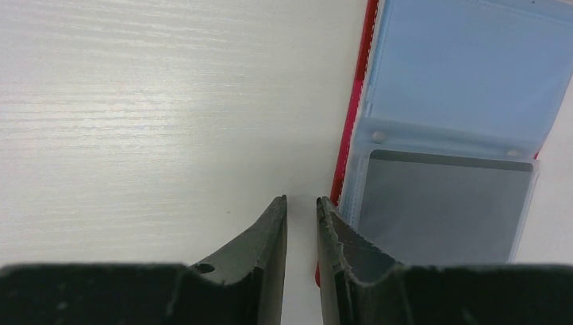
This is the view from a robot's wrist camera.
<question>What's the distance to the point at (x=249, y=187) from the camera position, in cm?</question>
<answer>15.1 centimetres</answer>
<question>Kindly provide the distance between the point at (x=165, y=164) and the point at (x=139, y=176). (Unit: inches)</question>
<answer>0.5 inches</answer>
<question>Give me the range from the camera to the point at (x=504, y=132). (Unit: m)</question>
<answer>0.152 metres</answer>
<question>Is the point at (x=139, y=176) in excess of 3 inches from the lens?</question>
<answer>yep</answer>
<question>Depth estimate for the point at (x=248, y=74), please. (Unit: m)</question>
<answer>0.138 metres</answer>
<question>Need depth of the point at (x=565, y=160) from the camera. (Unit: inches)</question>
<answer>6.8 inches</answer>
